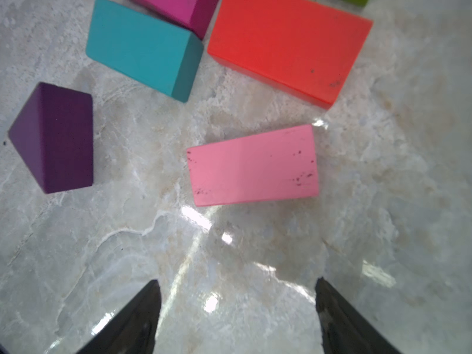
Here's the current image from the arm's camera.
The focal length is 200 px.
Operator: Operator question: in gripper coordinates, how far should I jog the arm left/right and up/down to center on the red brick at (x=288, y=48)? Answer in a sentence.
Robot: It's 19 mm right and 95 mm up.
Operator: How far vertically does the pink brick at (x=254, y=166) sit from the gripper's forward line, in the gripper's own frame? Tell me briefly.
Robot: 51 mm up.
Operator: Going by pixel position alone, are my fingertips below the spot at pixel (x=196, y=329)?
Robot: No.
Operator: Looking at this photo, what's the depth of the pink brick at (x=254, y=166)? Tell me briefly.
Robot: About 92 mm from the camera.
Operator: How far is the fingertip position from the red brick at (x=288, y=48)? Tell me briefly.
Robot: Looks like 102 mm.
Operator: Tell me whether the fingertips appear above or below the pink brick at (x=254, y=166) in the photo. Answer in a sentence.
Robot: The fingertips appear below the pink brick at (x=254, y=166) in the photo.
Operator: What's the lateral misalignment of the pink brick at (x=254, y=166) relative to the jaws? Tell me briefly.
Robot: From here, 5 mm right.
